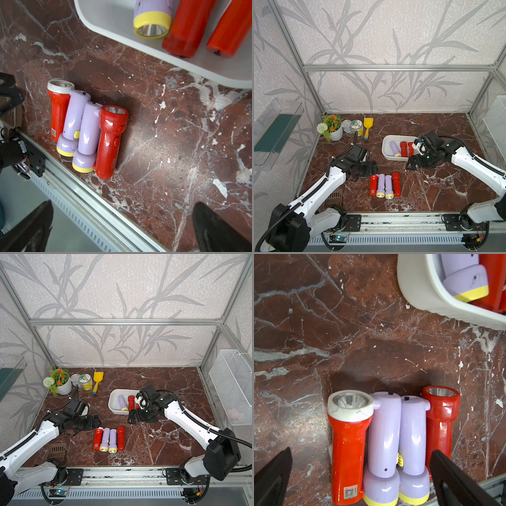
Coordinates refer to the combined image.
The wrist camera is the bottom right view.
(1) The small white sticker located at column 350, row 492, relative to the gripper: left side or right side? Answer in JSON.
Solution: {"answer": "left"}
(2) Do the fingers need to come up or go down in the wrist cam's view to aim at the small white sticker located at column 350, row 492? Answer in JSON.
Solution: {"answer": "down"}
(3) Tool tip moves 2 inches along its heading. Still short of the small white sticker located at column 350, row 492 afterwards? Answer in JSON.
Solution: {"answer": false}
